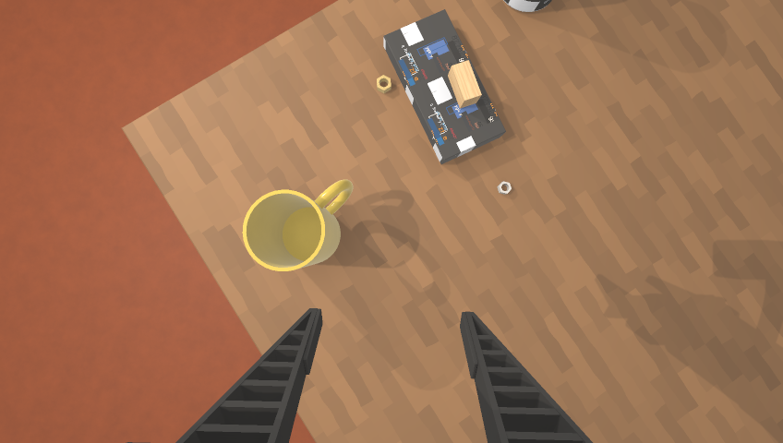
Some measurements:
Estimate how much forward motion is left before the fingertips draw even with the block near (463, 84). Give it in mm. Around 300 mm forward.
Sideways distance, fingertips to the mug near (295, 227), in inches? That's 4.4 in left.
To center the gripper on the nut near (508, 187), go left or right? The nut near (508, 187)? right.
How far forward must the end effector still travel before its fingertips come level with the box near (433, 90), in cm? Approximately 31.8 cm.
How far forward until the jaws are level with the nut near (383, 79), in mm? About 342 mm, forward only.
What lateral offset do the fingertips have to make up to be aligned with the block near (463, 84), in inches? I'd say 2.8 in right.
